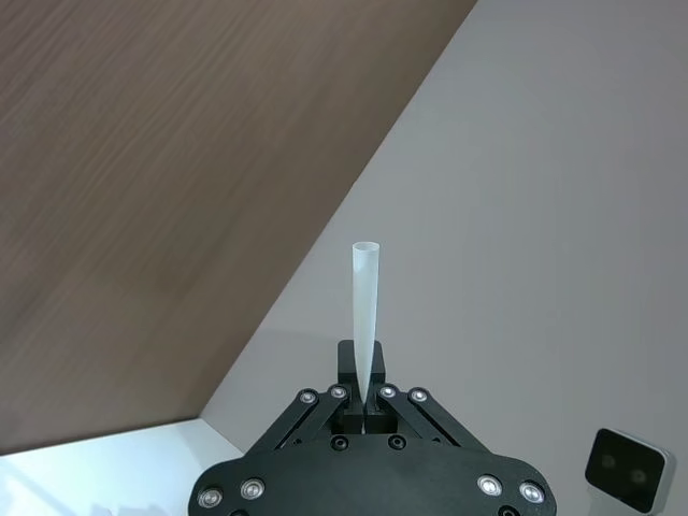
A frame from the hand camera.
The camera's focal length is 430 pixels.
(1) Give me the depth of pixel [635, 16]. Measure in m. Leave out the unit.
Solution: 0.567
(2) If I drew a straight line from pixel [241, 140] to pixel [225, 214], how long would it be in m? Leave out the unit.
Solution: 0.095
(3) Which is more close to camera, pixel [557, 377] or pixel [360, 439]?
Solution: pixel [360, 439]
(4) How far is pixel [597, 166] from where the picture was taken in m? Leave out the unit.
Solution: 0.556
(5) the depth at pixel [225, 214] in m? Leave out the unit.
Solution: 0.493
